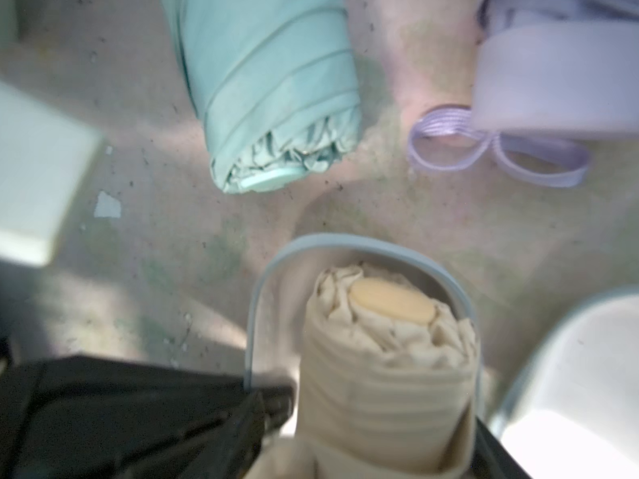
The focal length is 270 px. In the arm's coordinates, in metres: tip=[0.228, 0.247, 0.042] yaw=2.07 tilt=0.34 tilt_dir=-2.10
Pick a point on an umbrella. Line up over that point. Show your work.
Umbrella: at (390, 373)
Spot straight below the gripper: (359, 352)
Gap right in the image ≈ 0.014 m
Gap up in the image ≈ 0.029 m (measured in the arm's xy plane; from this camera angle, the point appears below the landing spot)
Image right, in the arm's axes = (cos(yaw), sin(yaw)) = (cos(2.07), sin(2.07)) = (-0.479, 0.878)
Image up, in the arm's axes = (-sin(yaw), cos(yaw)) = (-0.878, -0.479)
Move = gap right × image right + gap up × image up = 0.014 × (-0.479, 0.878) + 0.029 × (-0.878, -0.479) = (-0.032, -0.002) m
Target = tip + move = (0.228, 0.247) + (-0.032, -0.002) = (0.196, 0.245) m
Length of the move = √((-0.032)² + (-0.002)²) = 0.032 m
Lined up to begin with (within 0.02 m)? 0.032 ≥ 0.02, so no
